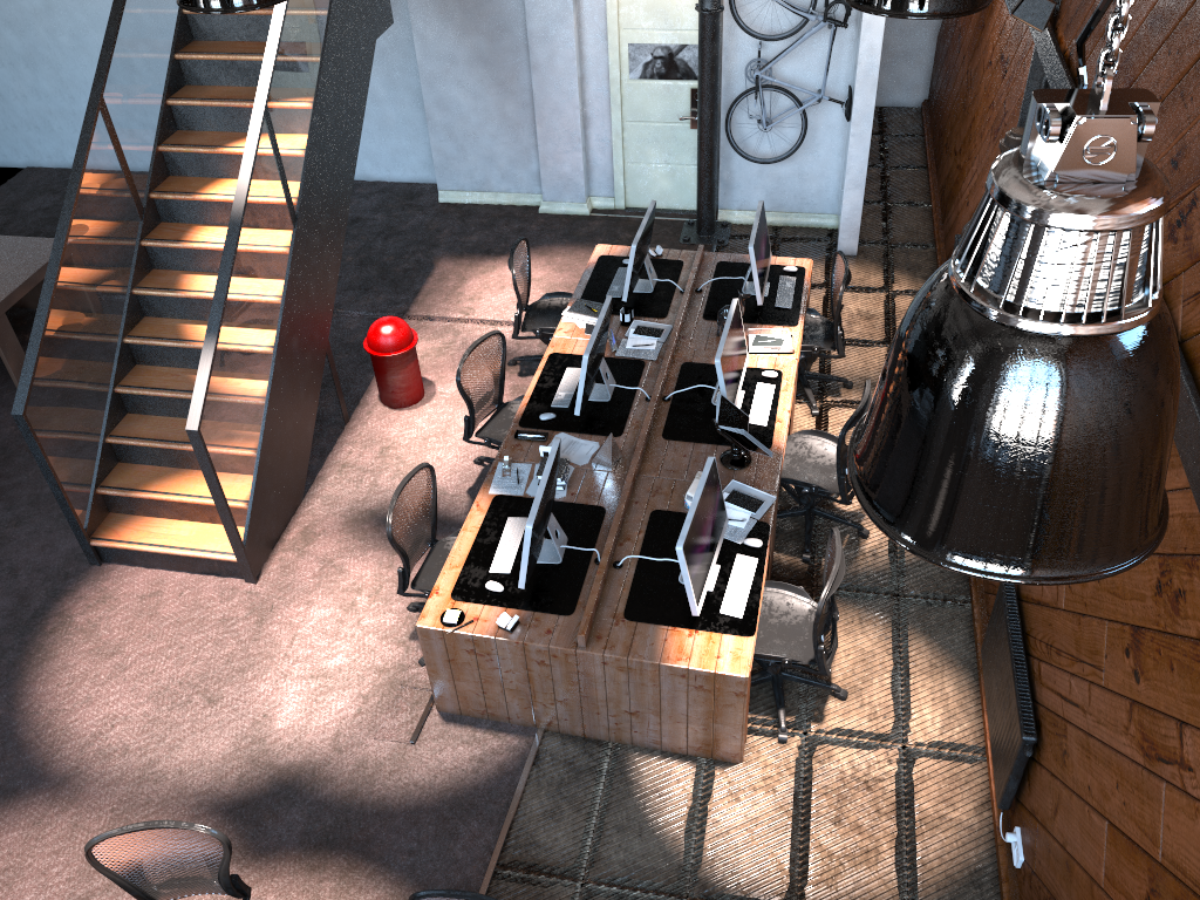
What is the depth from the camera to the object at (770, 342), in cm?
722.9
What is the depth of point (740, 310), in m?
7.205
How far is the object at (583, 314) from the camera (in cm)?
763.7
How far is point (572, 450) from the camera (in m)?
6.480
